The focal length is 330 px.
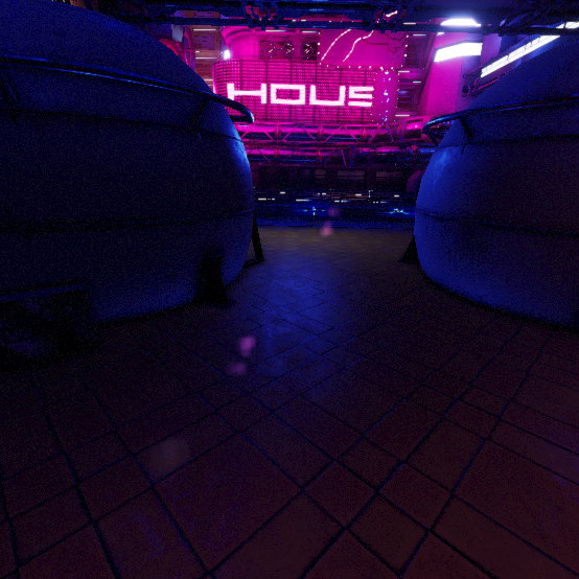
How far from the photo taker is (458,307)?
22.4ft

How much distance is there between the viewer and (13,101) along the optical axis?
436cm

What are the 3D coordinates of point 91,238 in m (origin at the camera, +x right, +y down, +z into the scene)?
(-2.93, -0.76, 4.95)

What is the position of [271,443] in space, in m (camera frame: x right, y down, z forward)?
(-0.18, 1.49, 3.31)

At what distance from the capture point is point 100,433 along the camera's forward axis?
11.1 ft

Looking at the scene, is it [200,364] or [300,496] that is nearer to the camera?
[300,496]

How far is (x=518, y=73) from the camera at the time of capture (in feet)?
21.7

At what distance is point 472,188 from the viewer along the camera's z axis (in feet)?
21.3

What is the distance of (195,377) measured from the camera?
14.1 feet

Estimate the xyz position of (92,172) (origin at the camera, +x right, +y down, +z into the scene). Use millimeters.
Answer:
(-2814, -1673, 4757)

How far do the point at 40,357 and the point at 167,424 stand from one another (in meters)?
2.36

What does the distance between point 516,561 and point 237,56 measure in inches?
1895

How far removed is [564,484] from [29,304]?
6158 millimetres

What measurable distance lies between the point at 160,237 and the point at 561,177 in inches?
260

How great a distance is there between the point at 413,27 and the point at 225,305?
1460 centimetres

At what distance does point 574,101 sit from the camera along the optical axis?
4.97m

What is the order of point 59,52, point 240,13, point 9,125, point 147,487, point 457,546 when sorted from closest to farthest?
point 457,546 → point 147,487 → point 9,125 → point 59,52 → point 240,13

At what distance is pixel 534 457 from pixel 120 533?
11.9 feet

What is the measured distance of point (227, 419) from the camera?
3.61 meters

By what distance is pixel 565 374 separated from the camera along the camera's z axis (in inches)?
180

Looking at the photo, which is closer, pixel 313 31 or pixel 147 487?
pixel 147 487

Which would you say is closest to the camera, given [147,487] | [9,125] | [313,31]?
[147,487]

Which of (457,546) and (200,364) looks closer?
(457,546)
